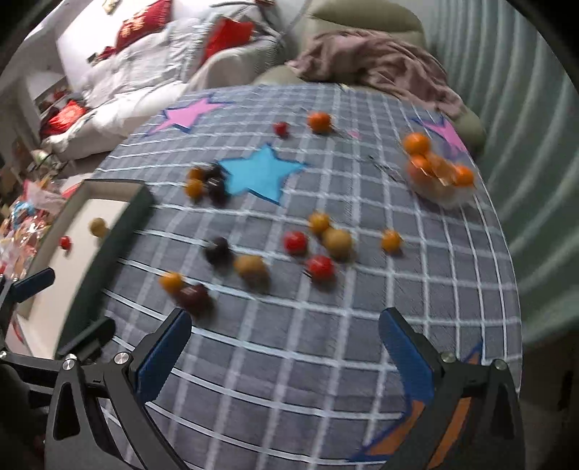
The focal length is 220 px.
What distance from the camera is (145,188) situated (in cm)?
23.8

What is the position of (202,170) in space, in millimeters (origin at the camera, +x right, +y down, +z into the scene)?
(-107, -101, 267)

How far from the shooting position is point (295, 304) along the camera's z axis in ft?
0.60

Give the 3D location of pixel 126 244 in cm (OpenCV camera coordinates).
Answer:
(-19.6, -0.3, 22.7)

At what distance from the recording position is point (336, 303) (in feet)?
0.59

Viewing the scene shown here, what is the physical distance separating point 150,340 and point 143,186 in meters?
0.23

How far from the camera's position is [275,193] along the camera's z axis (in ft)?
0.82

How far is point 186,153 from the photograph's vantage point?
319mm

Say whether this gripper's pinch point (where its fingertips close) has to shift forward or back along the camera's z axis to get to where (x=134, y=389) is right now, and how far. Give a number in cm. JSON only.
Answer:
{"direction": "back", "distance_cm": 7.8}

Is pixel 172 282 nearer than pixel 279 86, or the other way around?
pixel 172 282

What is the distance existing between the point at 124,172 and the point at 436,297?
0.50 m

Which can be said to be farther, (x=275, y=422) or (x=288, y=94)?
(x=288, y=94)

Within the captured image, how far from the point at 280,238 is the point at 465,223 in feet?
0.78

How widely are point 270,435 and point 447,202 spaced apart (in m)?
0.30

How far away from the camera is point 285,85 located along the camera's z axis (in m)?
0.47

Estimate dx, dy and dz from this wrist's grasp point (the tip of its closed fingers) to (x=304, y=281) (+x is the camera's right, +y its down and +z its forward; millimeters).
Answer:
(16, -7, 64)

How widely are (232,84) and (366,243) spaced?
0.93 meters

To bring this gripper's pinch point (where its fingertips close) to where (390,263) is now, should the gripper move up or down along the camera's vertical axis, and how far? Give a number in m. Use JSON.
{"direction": "up", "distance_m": 0.021}

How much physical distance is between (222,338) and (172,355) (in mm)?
93

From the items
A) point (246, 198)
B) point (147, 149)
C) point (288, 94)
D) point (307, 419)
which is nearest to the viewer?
point (307, 419)

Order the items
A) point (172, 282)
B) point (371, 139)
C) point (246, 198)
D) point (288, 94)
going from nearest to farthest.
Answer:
point (172, 282)
point (246, 198)
point (371, 139)
point (288, 94)

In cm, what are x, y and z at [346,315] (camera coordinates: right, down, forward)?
(5.1, 5.6, 17.4)

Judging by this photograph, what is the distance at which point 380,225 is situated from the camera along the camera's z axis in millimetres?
220

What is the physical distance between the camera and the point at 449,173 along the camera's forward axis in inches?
7.85

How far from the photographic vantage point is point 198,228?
23.2cm

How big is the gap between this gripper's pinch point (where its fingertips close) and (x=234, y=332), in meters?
0.07
